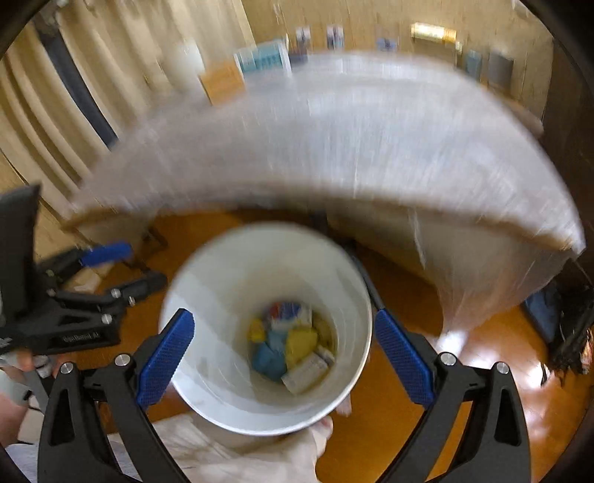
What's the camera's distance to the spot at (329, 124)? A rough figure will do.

167 millimeters

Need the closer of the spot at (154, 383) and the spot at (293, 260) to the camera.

the spot at (154, 383)

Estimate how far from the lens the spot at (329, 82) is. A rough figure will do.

224 millimeters

